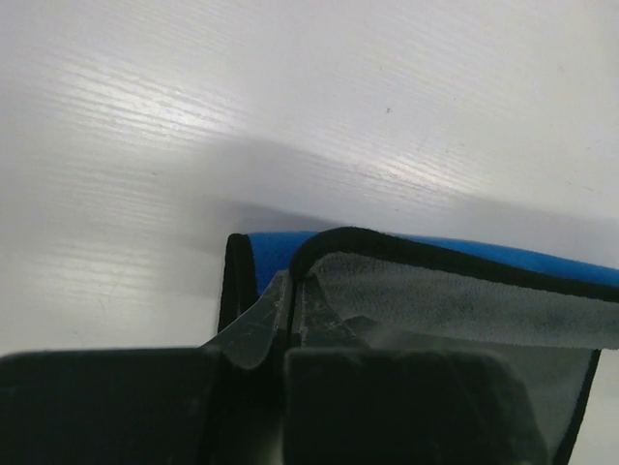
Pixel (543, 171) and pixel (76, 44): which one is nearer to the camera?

Pixel (76, 44).

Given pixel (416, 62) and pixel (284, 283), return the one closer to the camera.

Pixel (284, 283).

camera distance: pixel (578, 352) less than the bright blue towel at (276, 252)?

No.

